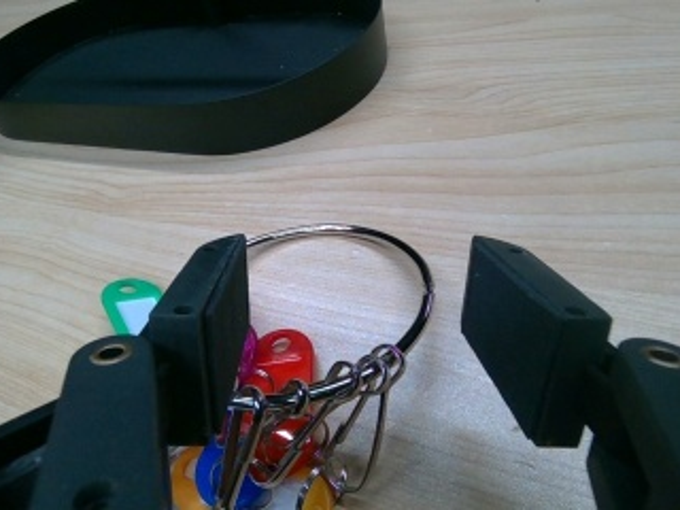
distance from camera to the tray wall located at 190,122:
21.8 centimeters
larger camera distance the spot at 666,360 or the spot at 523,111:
The spot at 523,111
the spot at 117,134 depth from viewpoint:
24.4 centimeters
